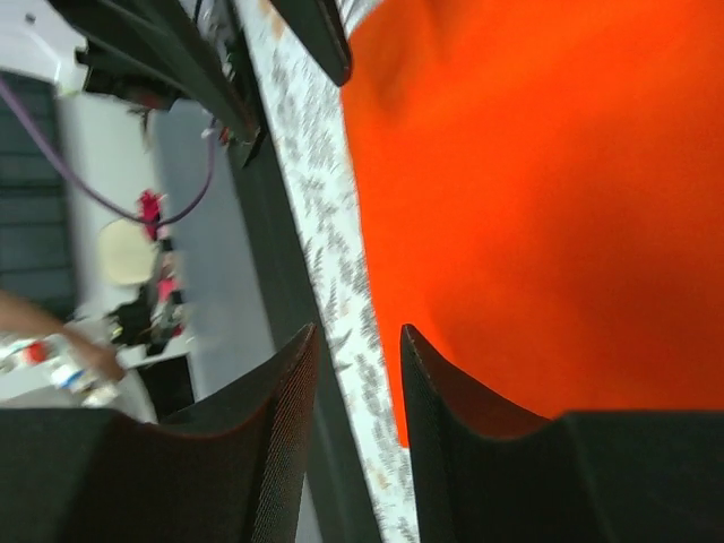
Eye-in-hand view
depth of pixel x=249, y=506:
6.1 cm.
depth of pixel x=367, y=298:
31.3 cm.
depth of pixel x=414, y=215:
21.4 cm.
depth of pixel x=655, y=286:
13.4 cm.
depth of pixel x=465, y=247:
19.1 cm.
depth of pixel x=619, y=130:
13.5 cm.
